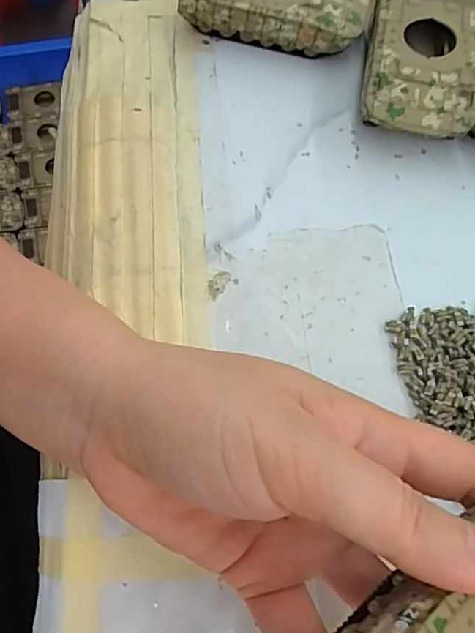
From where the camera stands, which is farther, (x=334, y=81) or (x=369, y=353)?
(x=334, y=81)

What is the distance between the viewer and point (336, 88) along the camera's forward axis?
0.923 feet

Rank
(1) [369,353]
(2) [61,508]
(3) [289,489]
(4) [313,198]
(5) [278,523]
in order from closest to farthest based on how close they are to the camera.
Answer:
1. (3) [289,489]
2. (5) [278,523]
3. (2) [61,508]
4. (1) [369,353]
5. (4) [313,198]

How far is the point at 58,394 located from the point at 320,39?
22.6cm

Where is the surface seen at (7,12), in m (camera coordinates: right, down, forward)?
(-0.629, -0.832, 1.270)

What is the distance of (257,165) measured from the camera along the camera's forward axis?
258mm

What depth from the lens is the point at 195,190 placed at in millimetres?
247

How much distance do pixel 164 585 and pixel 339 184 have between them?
0.648 feet

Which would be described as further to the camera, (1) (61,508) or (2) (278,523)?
(1) (61,508)

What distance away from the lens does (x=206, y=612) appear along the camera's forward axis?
7.26 inches

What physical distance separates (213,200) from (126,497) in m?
0.153

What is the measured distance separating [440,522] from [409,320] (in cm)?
12.1

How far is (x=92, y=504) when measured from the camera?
187 millimetres

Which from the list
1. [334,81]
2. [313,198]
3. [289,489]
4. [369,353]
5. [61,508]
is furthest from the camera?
[334,81]

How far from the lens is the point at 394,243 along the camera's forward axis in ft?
0.832

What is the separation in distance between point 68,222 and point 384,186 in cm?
15.5

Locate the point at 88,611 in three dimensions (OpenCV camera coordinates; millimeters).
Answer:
(-56, 110, 176)

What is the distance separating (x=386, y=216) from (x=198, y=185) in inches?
3.58

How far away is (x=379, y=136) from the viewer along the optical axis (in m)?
0.272

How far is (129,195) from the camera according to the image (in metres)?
0.233

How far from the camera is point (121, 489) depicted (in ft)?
0.478

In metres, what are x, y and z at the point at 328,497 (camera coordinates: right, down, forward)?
(0.020, 0.043, 0.124)

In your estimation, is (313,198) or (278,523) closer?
(278,523)
